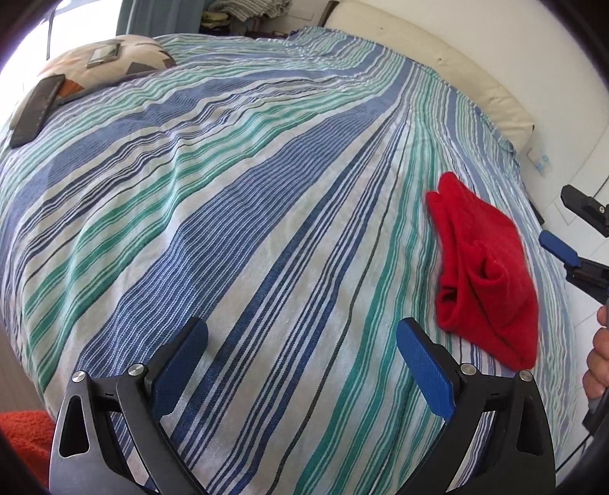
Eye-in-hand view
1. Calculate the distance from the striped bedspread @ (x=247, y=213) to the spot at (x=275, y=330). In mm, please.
about 82 millimeters
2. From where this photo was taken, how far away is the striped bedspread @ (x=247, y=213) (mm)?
about 159 millimeters
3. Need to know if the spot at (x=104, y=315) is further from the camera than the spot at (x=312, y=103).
nope
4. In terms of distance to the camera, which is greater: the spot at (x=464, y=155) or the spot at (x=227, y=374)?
the spot at (x=464, y=155)
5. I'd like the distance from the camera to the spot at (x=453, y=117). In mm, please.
about 869 millimeters
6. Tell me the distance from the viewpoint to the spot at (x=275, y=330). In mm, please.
about 122 millimeters
